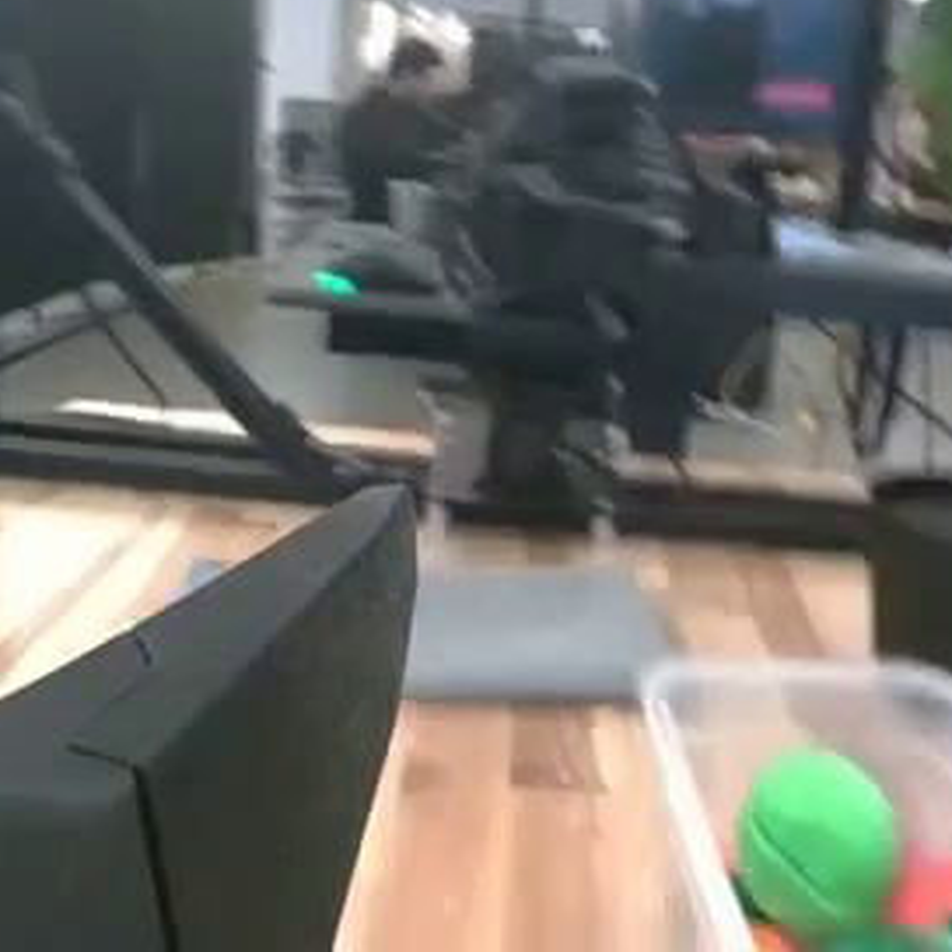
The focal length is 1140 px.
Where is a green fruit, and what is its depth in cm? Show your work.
Position in the image: (817, 824)
Edges: (743, 808), (893, 883)
Span in pixels = sqrt((893 - 743)^2 + (883 - 808)^2) = 168 px
Real span ≈ 4.7 cm
Depth = focal length * real span / span in pixels = 1140 * 4.7 / 168 = 31.9 cm
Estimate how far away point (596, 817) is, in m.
0.445
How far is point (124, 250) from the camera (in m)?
0.688
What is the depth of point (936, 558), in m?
0.533
